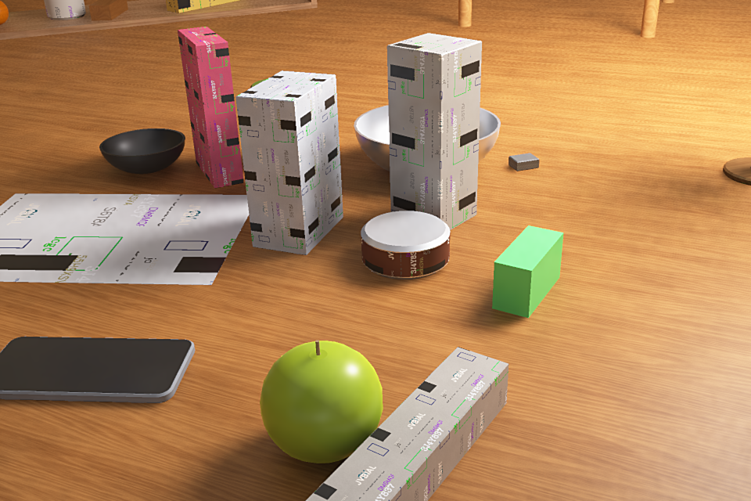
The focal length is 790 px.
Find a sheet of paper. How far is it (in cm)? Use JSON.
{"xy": [118, 237], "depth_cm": 83.6}
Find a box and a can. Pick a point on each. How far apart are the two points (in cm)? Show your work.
Box: pixel (291, 160), depth ≈ 74.3 cm
Can: pixel (405, 244), depth ≈ 72.5 cm
Gap across the image ≈ 13.2 cm
Depth gap = 74.3 - 72.5 = 1.8 cm
Total distance = √(gap across the image² + depth gap²) = √(13.2² + 1.8²) = 13.3 cm
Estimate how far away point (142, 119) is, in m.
1.20
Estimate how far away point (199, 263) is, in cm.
77.9
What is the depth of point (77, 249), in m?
0.81
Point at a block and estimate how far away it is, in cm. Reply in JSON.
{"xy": [527, 271], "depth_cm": 65.4}
